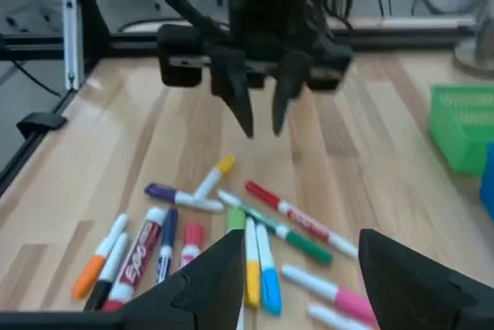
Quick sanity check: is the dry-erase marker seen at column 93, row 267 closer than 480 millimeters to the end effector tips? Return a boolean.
true
